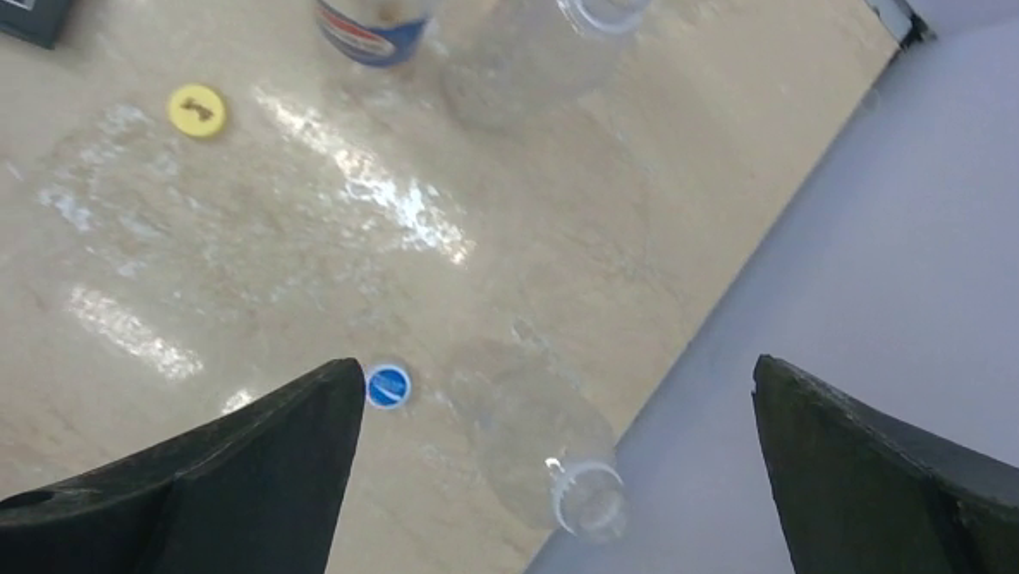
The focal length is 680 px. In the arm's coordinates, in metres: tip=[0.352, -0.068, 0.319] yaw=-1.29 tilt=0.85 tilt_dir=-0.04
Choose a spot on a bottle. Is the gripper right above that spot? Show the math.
Bottle: pixel (547, 45)
Going straight down, the gripper lands at: (399, 283)
Offset right in the picture ≈ 0.046 m
Offset up in the picture ≈ 0.113 m
Picture right, in the arm's axes = (cos(yaw), sin(yaw)) = (cos(-1.29), sin(-1.29)) = (0.277, -0.961)
Picture up, in the arm's axes = (-sin(yaw), cos(yaw)) = (0.961, 0.277)
Move = offset right × picture right + offset up × picture up = 0.046 × (0.277, -0.961) + 0.113 × (0.961, 0.277) = (0.121, -0.013) m
Target = tip + move = (0.352, -0.068) + (0.121, -0.013) = (0.473, -0.081) m
Length of the move = √(0.121² + (-0.013)²) = 0.122 m
Lined up (within 0.02 m)? 0.122 ≥ 0.02, so no
